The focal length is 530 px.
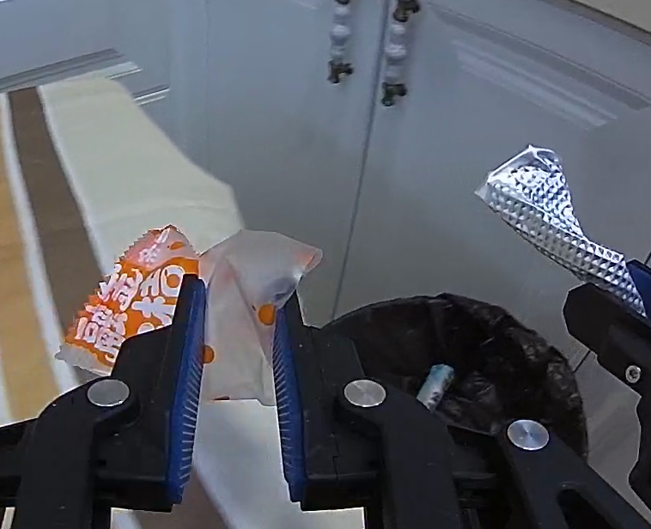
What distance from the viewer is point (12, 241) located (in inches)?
10.03

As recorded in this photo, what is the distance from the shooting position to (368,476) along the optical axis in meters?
0.075

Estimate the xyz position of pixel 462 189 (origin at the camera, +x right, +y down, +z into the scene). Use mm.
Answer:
(143, -73, 536)

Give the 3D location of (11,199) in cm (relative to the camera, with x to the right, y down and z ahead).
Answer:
(-18.9, -3.4, 27.9)

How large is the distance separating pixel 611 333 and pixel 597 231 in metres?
0.348

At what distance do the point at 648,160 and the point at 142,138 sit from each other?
40.1 centimetres

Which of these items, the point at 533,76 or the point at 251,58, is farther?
the point at 251,58

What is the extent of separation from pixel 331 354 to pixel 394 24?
0.447 m

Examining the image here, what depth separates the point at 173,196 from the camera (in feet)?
0.998

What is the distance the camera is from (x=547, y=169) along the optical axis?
0.170 m

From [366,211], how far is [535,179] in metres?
0.497

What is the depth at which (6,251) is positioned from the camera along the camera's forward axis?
249 millimetres

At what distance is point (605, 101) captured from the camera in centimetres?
38.2

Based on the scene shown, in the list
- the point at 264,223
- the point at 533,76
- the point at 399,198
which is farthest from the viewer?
the point at 264,223

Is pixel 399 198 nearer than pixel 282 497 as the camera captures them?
No

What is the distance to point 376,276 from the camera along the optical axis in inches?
27.66

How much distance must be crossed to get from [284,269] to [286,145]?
61.6 centimetres

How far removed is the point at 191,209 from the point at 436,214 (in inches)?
13.52

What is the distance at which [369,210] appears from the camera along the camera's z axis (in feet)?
2.150

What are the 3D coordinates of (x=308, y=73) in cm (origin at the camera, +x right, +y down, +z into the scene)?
(-1.7, -23.3, 62.1)

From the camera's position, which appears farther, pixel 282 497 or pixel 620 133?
pixel 620 133

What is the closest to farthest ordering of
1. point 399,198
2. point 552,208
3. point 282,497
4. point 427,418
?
point 427,418 < point 552,208 < point 282,497 < point 399,198

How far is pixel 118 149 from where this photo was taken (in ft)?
1.091
